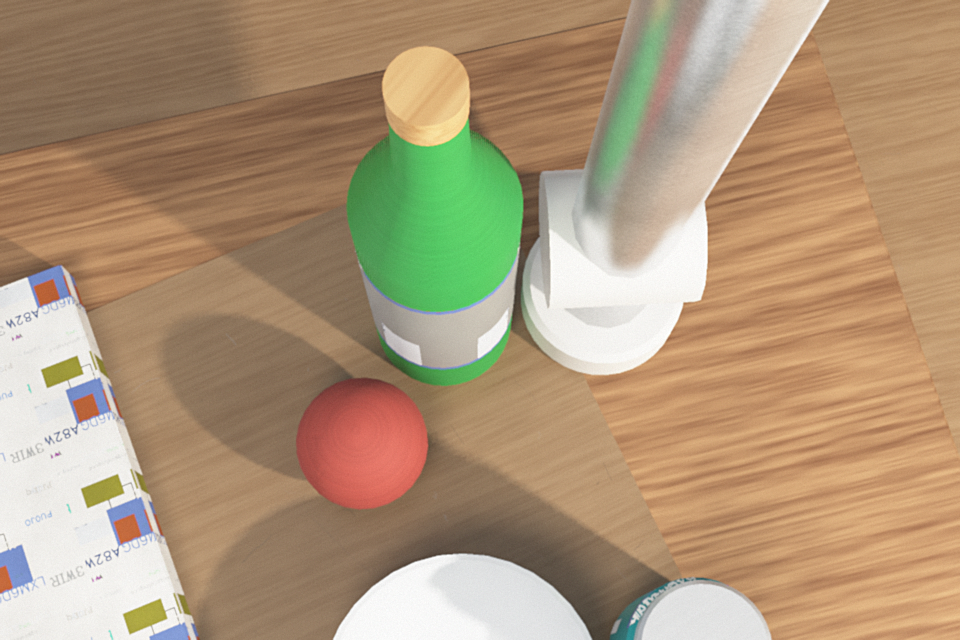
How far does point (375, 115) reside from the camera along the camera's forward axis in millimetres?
775

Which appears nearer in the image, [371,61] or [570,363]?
[570,363]

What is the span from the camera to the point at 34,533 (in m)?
0.683

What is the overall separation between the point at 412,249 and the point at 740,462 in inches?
10.83

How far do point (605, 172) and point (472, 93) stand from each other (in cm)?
29.8

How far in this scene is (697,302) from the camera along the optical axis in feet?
2.445

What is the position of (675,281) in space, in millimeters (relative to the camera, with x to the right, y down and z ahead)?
(92, -18, 615)

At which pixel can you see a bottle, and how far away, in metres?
(436,226), 0.521 metres

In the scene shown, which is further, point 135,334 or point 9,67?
point 9,67

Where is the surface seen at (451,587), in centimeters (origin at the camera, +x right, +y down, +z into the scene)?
(-1.5, 13.9, 67.9)

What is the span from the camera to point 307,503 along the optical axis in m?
0.712

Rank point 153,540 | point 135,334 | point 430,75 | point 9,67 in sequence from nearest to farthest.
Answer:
point 430,75 → point 153,540 → point 135,334 → point 9,67

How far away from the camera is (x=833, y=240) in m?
0.756

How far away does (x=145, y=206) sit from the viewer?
759 mm

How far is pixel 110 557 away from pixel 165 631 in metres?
0.049

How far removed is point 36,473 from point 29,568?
50 mm

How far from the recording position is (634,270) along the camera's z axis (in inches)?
23.53

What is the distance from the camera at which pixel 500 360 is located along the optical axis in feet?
2.410
